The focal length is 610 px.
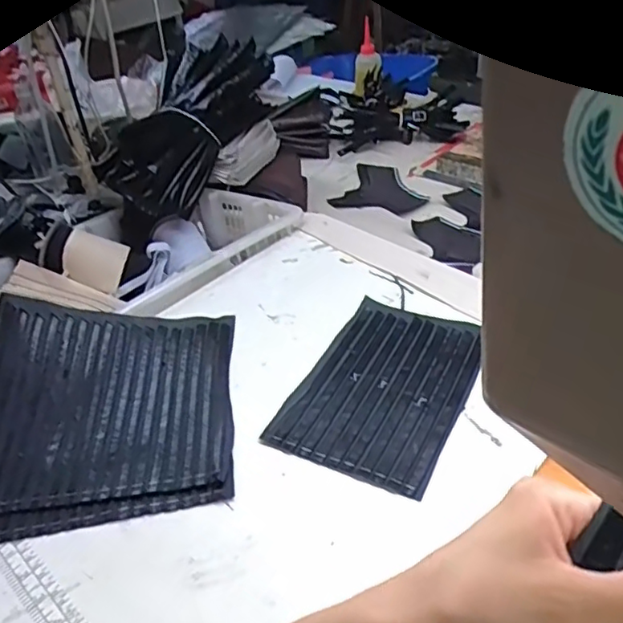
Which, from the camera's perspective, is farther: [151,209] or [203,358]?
[151,209]

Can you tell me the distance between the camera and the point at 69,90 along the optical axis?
2.824ft

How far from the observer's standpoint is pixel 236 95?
2.836 feet

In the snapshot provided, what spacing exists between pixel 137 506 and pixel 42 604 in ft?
0.297

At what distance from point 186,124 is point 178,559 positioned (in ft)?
1.873

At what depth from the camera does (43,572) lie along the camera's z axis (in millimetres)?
453

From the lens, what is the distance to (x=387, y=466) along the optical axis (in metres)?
0.492

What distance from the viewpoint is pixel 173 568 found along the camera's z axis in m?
0.444

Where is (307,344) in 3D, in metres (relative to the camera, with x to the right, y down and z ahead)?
(-0.005, 0.034, 0.631)

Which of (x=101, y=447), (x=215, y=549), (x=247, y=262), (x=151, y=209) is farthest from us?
(x=151, y=209)

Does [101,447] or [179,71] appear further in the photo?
[179,71]

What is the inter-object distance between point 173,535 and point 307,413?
15.2 cm

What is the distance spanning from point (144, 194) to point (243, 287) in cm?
23.6

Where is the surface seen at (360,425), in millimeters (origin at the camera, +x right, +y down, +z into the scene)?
(42, 98, 532)

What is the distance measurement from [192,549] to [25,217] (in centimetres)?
57.3

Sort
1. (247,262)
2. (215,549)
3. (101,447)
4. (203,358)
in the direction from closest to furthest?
(215,549), (101,447), (203,358), (247,262)

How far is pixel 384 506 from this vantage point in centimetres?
46.7

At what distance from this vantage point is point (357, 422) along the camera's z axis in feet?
1.747

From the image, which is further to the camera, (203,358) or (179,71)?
(179,71)

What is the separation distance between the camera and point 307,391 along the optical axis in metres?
0.568

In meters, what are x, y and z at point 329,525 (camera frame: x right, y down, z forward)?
(0.014, 0.161, 0.461)

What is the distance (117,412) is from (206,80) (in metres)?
0.482

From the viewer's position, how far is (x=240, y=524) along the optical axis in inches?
18.32
